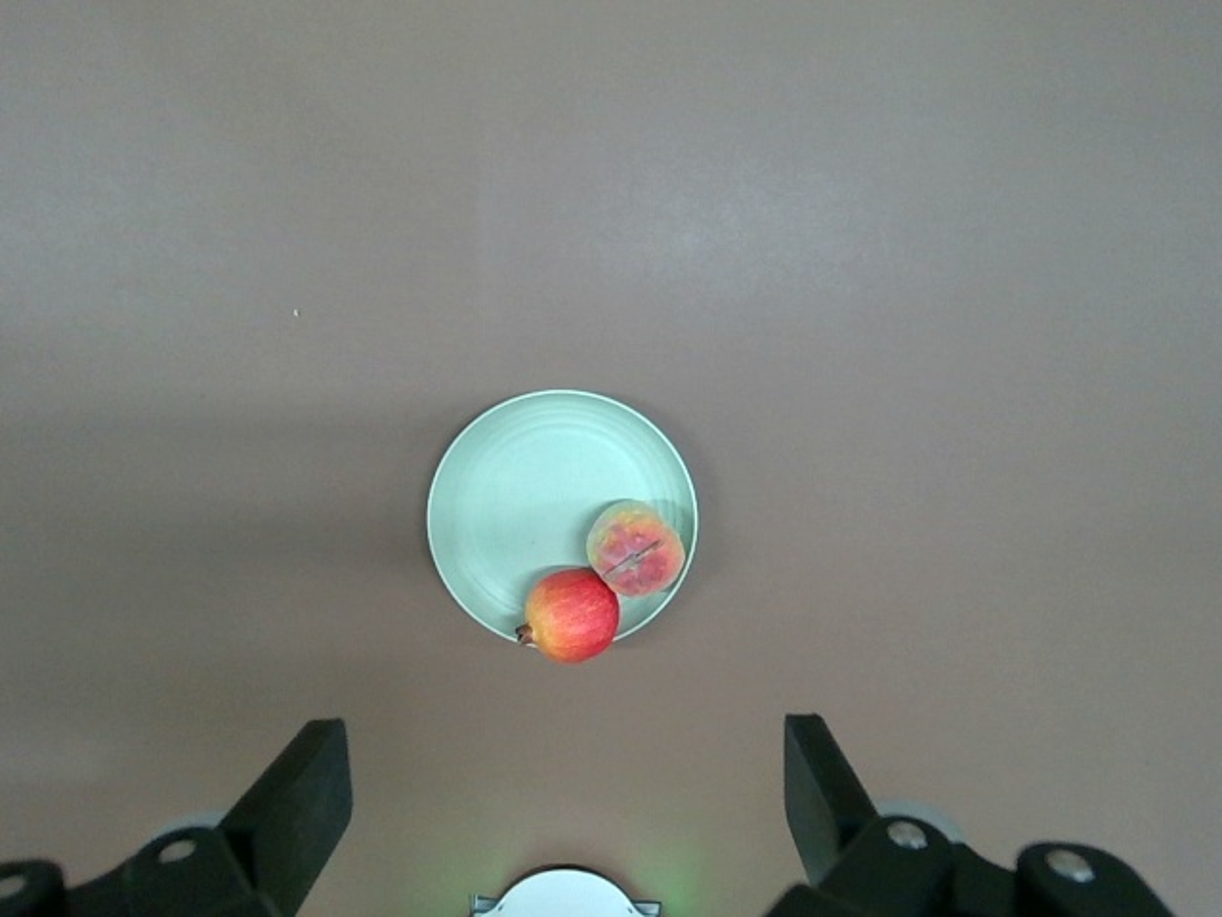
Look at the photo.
Could a parallel gripper set to 14cm close around the pinkish-orange fruit @ (634, 549)?
Options: Yes | No
Answer: Yes
I'm curious how wide the red fruit @ (569, 625) is.
Options: 8cm | 5cm | 3cm
Answer: 8cm
What distance is there between the red fruit @ (569, 625) and the green plate @ (524, 482)?
Options: 21cm | 12cm | 8cm | 34cm
Answer: 12cm
